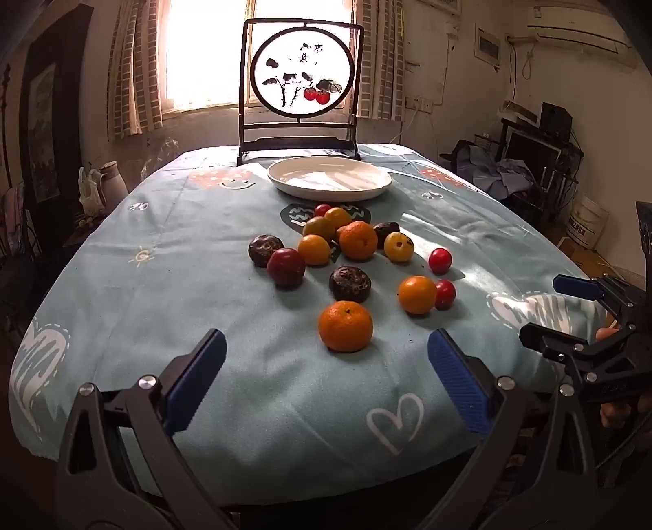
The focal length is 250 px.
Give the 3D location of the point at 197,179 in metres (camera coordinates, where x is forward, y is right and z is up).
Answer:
(0.498, -0.293, 0.180)

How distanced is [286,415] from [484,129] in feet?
6.355

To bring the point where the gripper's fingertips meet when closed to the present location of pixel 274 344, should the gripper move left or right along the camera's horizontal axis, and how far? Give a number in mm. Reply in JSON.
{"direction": "left", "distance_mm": 42}

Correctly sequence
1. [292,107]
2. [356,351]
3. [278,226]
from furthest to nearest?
[292,107] > [278,226] > [356,351]

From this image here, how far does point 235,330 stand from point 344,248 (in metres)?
0.156

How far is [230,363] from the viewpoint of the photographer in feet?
0.562

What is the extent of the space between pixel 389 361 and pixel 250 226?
0.274 meters

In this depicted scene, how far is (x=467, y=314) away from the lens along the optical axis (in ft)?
0.749

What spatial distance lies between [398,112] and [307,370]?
52.77 inches

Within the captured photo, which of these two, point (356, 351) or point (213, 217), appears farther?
point (213, 217)

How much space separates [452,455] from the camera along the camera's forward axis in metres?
0.120

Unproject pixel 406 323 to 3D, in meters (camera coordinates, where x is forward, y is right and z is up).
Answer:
(0.225, 0.076, -0.062)

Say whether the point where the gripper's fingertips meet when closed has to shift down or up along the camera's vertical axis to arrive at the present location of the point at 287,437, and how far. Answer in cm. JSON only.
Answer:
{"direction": "down", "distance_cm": 7.6}

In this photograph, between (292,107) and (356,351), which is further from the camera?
(292,107)

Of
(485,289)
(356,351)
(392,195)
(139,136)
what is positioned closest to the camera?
(356,351)

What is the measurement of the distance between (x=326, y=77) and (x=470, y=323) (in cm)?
71.3

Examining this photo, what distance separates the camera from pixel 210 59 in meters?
0.931

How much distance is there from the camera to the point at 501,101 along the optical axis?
1175 millimetres

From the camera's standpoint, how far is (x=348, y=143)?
0.733 metres

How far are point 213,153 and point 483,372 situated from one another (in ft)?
2.915

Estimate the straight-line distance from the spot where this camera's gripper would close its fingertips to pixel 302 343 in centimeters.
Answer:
8.0

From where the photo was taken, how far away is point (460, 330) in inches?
8.23

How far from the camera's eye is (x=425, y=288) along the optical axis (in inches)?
8.87

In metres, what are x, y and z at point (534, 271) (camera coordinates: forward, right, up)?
(0.299, 0.336, -0.020)

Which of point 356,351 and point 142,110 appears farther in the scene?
point 142,110

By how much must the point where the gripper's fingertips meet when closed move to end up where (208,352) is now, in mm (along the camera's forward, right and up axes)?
(-38, -50, -5)

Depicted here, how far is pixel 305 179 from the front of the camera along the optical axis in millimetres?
526
